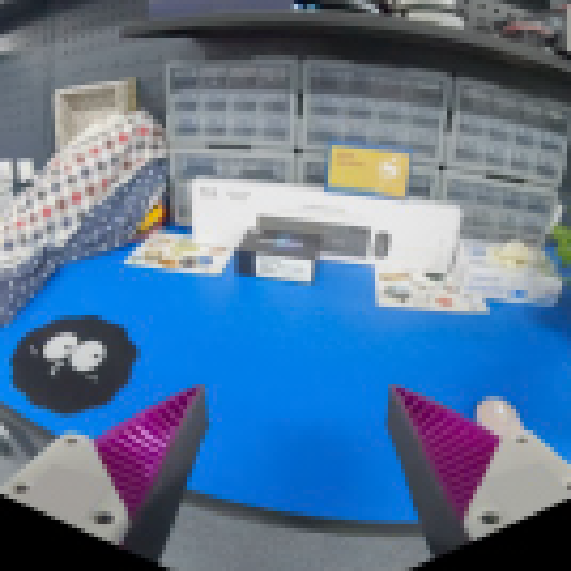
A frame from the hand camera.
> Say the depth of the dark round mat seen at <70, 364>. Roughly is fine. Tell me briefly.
That's 0.46 metres.
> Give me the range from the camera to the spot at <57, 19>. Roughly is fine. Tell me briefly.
About 0.76 metres from the camera.
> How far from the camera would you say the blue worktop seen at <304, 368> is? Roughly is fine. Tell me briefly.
Around 0.49 metres.
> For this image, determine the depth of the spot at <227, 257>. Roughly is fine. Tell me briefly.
0.74 metres or so.
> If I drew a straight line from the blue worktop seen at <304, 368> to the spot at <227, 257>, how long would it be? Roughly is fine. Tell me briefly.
Estimated: 0.33 metres.
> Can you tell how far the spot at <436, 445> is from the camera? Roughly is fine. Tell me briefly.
0.11 metres.
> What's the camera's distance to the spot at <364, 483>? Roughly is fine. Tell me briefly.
0.35 metres.
